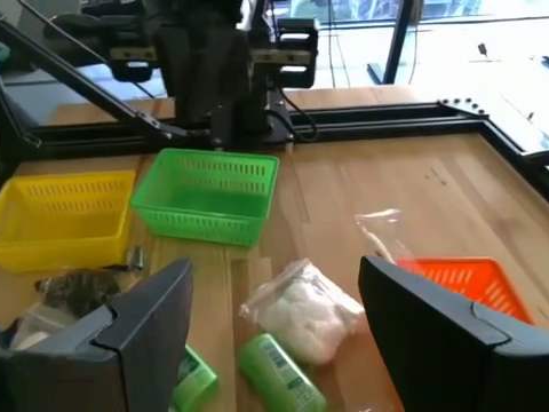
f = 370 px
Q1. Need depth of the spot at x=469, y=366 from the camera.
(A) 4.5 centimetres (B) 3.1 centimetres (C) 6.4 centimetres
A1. C

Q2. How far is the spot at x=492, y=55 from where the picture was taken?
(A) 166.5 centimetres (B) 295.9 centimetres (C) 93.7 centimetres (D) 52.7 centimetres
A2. B

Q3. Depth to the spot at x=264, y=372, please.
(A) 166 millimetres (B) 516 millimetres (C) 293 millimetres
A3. C

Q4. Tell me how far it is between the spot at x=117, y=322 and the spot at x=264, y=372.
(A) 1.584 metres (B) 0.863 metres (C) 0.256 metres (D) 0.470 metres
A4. C

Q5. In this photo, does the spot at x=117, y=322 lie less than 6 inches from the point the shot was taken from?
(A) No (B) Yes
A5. B

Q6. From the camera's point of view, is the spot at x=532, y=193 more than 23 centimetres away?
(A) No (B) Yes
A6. B

